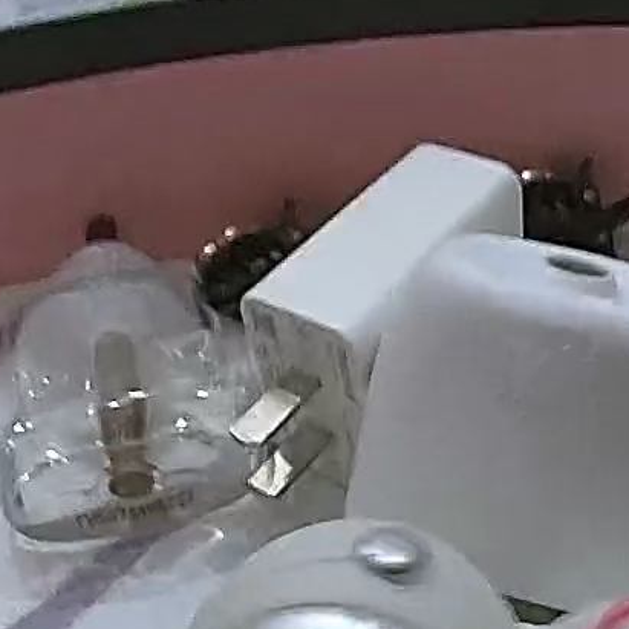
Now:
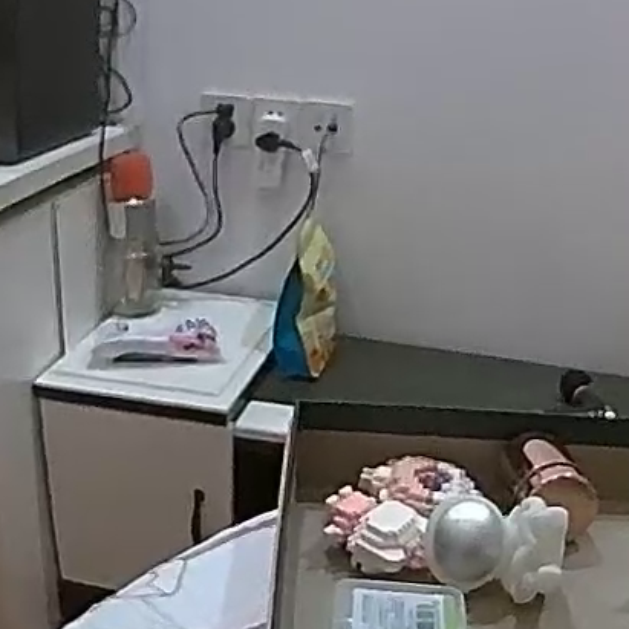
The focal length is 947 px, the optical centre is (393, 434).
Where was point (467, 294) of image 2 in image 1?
out of view
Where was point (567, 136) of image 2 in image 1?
out of view
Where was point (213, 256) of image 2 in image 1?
out of view
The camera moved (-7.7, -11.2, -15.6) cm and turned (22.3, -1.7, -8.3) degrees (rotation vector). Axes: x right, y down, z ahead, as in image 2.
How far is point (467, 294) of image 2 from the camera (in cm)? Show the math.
Same point in image 1: out of view, so can't triangulate
Depth ≈ 153.2 cm
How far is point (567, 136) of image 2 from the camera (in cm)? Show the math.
Same point in image 1: out of view, so can't triangulate
Depth ≈ 139.7 cm
